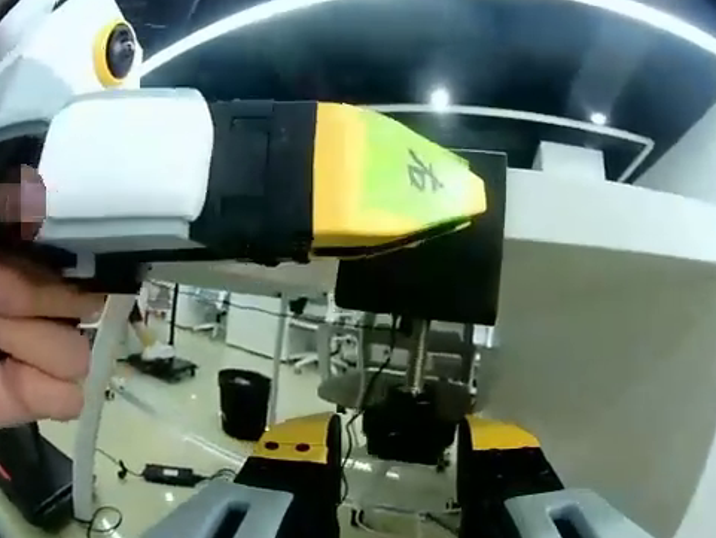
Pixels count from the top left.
Q: Distance of the surface at (x=308, y=30) from the lens in meters? Use a full sentence.
A: From the lens, the surface at (x=308, y=30) is about 2.28 m away.
Q: Compute the depth of the black knob at (x=405, y=428) in camera coordinates. Report lengths in meters. Use a full sentence.
A: The black knob at (x=405, y=428) appears at a camera distance of 0.10 m.
Q: From where the camera sits, does the surface at (x=512, y=70) lie nearer than the surface at (x=585, y=49)?
A: Nope
Q: Tell me the distance between the camera and the surface at (x=194, y=331). Report lengths in meters. Use a full sentence.
A: The camera is separated from the surface at (x=194, y=331) by 3.26 m.
Q: What's the distance to the surface at (x=295, y=39) from the camera position in meters? Use a full sentence.
A: From where the picture was taken, the surface at (x=295, y=39) is about 2.40 m away.
Q: Which lies at the greater depth: the surface at (x=487, y=251) or the surface at (x=200, y=429)? Use a full sentence.
A: Of the two, the surface at (x=487, y=251) and the surface at (x=200, y=429), the farther is the surface at (x=200, y=429).
Q: Please estimate how far the surface at (x=200, y=429) lies from the black knob at (x=405, y=428). Report lengths in meters. Use a full sentence.
A: The estimated distance from the black knob at (x=405, y=428) to the surface at (x=200, y=429) is 1.49 m.
